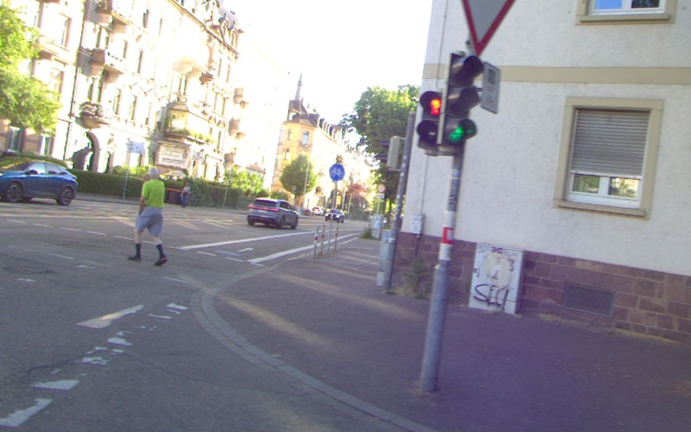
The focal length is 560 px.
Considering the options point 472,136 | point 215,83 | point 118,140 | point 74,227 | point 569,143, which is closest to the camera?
point 472,136

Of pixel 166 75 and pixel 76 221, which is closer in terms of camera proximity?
pixel 76 221

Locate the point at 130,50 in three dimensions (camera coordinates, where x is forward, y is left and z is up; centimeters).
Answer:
(4694, 1677, 1261)

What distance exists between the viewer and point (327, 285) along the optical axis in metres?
11.0

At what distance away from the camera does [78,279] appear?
892cm

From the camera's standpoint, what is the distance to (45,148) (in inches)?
1594

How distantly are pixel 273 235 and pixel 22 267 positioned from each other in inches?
661

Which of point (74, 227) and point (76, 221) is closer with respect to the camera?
point (74, 227)

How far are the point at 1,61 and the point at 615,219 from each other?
95.4ft

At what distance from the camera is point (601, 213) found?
844cm

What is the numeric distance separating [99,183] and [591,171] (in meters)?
33.2

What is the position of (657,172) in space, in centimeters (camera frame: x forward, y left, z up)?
(802, -481, 66)

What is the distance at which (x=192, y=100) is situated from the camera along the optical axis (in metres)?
58.0

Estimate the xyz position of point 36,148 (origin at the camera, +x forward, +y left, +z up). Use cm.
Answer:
(3893, 1958, 417)

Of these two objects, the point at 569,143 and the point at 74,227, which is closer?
the point at 569,143

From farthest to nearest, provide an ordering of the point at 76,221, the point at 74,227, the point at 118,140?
the point at 118,140
the point at 76,221
the point at 74,227

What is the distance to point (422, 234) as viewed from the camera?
9.99m

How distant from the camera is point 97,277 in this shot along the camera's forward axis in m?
9.13

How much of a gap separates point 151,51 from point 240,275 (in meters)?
42.8

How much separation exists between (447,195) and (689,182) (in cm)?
394

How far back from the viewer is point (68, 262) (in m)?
10.2

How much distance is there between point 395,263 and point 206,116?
52.1 m

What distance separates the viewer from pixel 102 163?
149 feet
